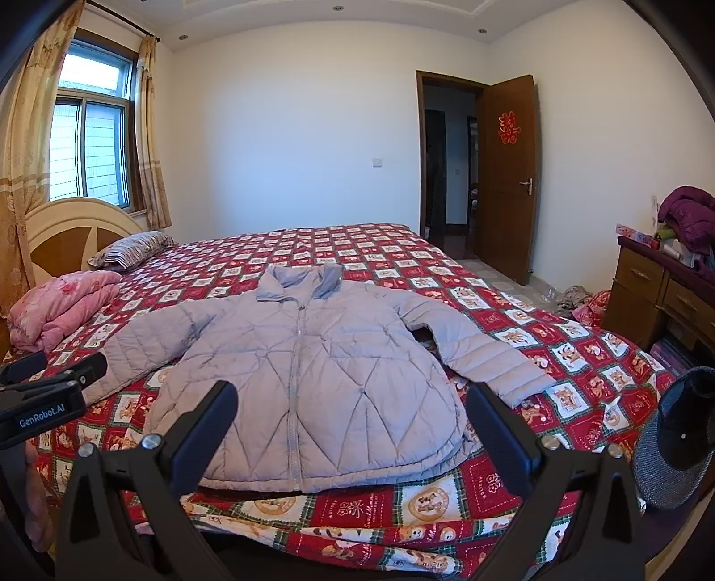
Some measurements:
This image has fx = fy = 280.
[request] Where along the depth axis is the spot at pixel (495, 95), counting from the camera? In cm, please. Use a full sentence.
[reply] From the lens, the spot at pixel (495, 95) is about 181.3 cm away.
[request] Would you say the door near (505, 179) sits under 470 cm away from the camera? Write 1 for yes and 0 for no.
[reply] 1
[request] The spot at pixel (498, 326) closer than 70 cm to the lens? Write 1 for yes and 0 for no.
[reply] 1
